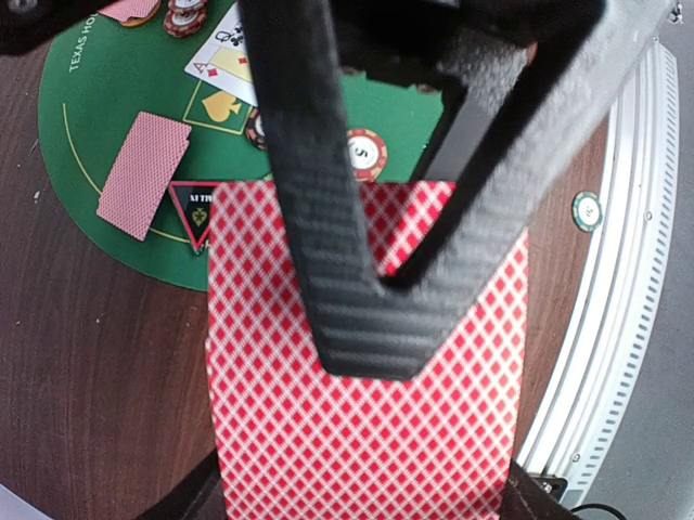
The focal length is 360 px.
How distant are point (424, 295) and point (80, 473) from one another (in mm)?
416

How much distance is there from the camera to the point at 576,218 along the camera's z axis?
30.2 cm

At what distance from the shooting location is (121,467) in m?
0.266

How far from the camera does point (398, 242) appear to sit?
0.068 metres

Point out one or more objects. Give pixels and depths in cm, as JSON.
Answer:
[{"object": "pink-backed card", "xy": [369, 455], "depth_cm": 6.8}]

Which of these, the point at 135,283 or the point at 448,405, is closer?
the point at 448,405

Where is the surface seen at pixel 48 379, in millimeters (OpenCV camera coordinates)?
(-300, 106, 257)

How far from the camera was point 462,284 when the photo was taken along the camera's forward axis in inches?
1.82

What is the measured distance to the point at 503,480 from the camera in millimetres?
67

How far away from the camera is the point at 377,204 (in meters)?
0.068

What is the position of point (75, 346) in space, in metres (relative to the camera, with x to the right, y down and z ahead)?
(-0.256, 0.069, 0.260)

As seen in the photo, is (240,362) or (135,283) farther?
(135,283)

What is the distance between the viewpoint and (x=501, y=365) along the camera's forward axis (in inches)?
2.61

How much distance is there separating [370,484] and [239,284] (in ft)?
0.162

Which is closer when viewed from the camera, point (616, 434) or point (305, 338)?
point (305, 338)

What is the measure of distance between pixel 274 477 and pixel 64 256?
12.48 inches

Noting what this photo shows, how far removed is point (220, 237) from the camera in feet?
0.223

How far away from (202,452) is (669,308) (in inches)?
20.37
